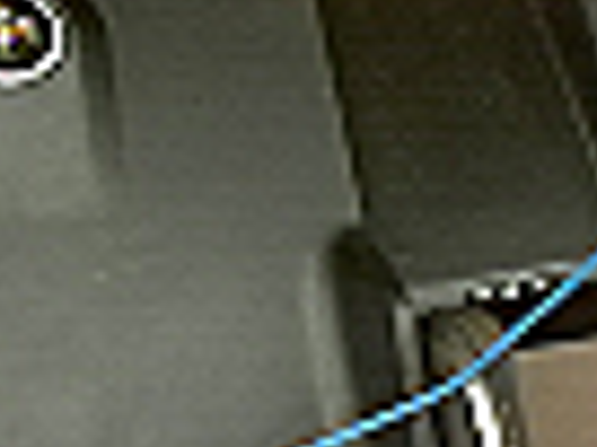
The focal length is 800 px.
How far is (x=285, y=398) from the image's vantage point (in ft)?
1.366

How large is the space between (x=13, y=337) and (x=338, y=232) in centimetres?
16.7

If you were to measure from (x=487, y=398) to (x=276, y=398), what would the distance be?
116 millimetres

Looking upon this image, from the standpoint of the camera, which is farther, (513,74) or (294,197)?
(513,74)

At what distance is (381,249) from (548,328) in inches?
5.16

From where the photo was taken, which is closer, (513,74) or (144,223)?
(144,223)

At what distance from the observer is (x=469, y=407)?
1.160ft

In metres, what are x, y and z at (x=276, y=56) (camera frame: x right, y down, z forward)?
(-0.012, -0.097, 0.465)

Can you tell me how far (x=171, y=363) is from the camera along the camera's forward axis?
1.368 feet

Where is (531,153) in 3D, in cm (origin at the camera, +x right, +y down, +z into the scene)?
(15.4, -4.7, 51.2)

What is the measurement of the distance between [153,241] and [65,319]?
5.7 centimetres

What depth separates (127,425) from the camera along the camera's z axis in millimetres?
410

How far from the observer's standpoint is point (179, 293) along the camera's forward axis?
0.424m

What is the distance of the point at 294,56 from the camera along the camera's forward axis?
0.466 meters

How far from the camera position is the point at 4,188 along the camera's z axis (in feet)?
1.390

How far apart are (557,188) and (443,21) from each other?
14.1 cm

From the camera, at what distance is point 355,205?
0.443m

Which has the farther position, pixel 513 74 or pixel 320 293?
pixel 513 74

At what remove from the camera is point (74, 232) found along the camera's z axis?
424mm

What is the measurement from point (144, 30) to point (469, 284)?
23.8cm

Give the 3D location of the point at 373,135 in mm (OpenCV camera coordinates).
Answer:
(47, -55, 497)
